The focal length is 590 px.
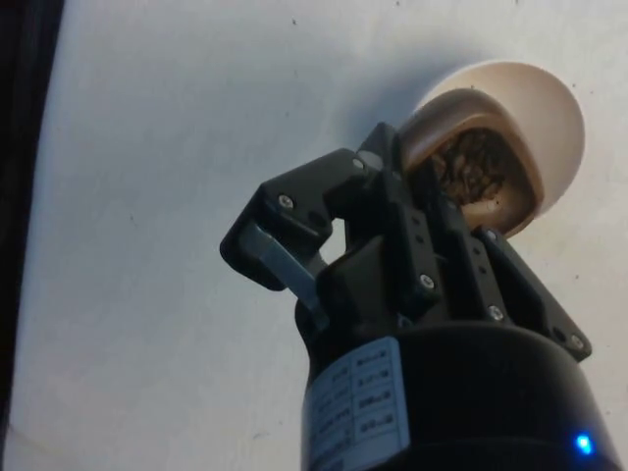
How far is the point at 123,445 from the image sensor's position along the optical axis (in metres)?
0.568

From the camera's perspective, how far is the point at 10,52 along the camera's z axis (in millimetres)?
393

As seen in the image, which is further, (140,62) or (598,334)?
(598,334)

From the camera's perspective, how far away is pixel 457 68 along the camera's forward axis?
0.405 meters

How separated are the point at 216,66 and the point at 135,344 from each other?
0.248 m

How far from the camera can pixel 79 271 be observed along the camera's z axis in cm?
47.4

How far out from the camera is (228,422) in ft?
1.829

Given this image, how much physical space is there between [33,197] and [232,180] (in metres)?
0.146

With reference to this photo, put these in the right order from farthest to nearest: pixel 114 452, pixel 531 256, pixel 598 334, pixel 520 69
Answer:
pixel 114 452 → pixel 598 334 → pixel 531 256 → pixel 520 69

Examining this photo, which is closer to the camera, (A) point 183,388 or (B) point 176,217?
(B) point 176,217

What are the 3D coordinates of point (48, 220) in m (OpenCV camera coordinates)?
(-0.201, -0.019, 0.452)

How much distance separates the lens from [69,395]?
0.536 m

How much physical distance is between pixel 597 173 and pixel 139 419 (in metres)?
0.441

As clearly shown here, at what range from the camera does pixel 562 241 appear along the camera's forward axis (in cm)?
47.4

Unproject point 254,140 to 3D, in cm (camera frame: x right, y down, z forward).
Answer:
(-4.4, -7.5, 42.6)

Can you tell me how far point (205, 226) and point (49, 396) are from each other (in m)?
0.228

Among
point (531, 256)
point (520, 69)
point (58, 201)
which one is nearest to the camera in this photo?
point (520, 69)

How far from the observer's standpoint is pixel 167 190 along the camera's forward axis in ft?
1.453

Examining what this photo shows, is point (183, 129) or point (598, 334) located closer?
point (183, 129)

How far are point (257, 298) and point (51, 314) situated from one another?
169mm

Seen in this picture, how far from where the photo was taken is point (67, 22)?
0.385 metres

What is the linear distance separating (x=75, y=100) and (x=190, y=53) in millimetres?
87

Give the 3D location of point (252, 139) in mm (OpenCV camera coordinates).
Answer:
(-45, -76, 426)
